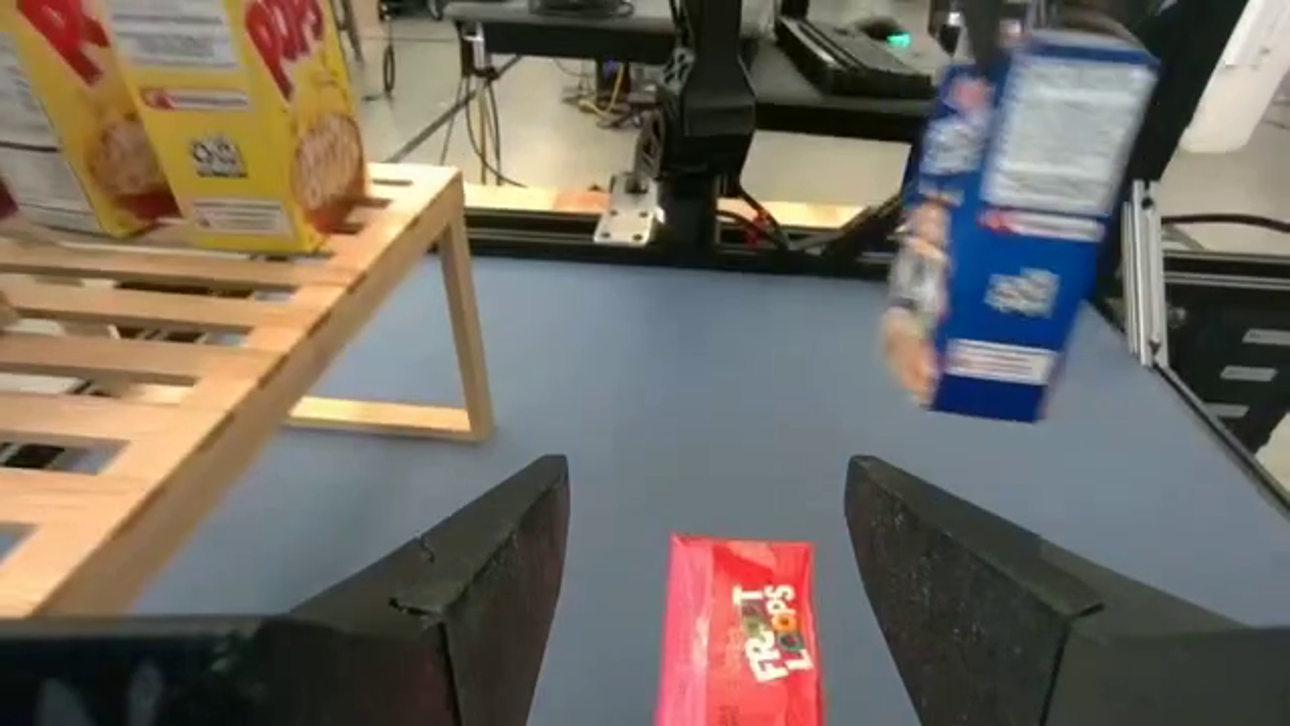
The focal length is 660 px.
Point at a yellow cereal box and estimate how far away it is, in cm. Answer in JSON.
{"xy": [234, 61], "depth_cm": 20.2}
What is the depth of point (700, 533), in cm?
35.6
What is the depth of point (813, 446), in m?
0.42
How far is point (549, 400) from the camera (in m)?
0.45
